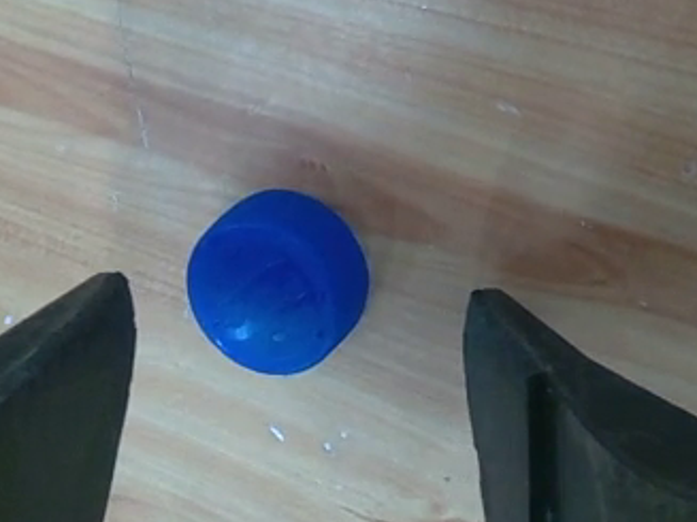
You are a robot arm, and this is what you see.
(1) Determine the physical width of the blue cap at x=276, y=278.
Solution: approx. 30 millimetres
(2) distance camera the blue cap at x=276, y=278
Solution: approx. 148 millimetres
